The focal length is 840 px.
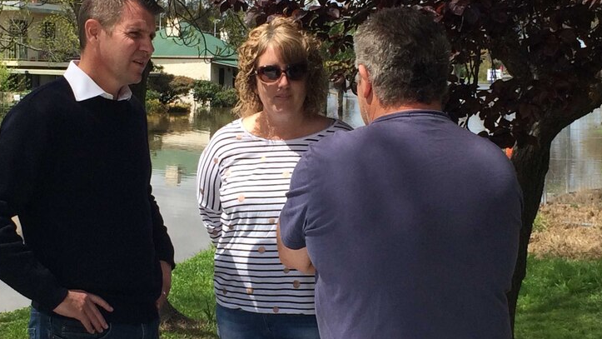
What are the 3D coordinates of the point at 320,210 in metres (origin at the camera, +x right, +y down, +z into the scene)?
(0.05, 0.10, 2.03)

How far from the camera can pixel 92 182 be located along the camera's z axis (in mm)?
2541

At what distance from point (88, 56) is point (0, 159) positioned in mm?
474

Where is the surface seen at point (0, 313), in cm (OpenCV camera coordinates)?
(-292, 140, 807)

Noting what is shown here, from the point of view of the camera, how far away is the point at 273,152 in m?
3.01

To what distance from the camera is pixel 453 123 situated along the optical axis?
2095 mm

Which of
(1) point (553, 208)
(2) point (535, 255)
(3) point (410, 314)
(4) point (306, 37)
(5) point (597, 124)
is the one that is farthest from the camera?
(5) point (597, 124)

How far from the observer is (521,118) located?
3193mm

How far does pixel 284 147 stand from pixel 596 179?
14.9 meters

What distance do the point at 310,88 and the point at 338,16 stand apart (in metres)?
0.65

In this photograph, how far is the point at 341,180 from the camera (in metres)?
2.01

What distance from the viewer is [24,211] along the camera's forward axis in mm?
2505

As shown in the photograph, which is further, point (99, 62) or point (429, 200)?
point (99, 62)

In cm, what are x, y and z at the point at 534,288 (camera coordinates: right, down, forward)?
(231, 118, 835)

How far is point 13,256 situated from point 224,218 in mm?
863

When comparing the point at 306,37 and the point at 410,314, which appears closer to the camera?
the point at 410,314

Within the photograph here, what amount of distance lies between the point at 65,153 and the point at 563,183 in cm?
1511

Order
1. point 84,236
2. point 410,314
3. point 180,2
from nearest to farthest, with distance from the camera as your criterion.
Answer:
point 410,314 < point 84,236 < point 180,2

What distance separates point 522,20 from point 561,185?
533 inches

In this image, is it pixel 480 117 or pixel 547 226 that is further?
pixel 547 226

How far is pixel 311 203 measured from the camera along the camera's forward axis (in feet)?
6.71

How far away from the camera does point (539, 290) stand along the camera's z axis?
8309 mm
